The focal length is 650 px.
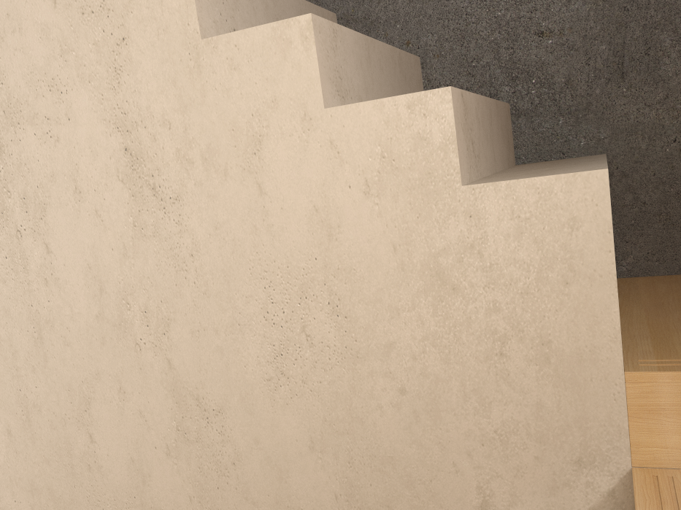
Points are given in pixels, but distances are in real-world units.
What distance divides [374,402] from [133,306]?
62 centimetres

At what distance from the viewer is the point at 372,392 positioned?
133cm

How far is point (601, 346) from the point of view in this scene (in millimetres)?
1145

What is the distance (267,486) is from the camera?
57.9 inches

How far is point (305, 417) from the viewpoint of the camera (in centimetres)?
140

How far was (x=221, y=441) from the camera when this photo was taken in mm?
1498

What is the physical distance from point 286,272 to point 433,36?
988 millimetres

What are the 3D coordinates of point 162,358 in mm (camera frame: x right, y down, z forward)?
(-417, 243, 1520)

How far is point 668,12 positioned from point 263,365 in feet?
4.57

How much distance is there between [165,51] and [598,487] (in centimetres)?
122

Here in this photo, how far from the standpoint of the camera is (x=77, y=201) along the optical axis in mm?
1530

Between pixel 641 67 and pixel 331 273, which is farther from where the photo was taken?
pixel 641 67

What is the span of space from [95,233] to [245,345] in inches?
18.0

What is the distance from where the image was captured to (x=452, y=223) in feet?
3.96

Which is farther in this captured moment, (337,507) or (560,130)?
(560,130)

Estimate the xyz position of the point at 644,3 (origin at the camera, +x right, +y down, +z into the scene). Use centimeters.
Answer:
(81, -67, 172)

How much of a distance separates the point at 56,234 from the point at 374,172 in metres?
0.83

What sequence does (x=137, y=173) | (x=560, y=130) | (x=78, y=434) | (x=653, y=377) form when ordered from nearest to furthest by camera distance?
(x=653, y=377)
(x=137, y=173)
(x=78, y=434)
(x=560, y=130)

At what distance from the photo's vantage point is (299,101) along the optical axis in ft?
4.19

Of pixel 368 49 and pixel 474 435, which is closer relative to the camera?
pixel 474 435

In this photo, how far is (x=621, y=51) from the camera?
1.76 meters

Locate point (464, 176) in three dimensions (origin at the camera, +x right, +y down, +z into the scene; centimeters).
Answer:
(23, -15, 122)

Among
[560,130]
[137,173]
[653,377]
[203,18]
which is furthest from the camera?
[560,130]
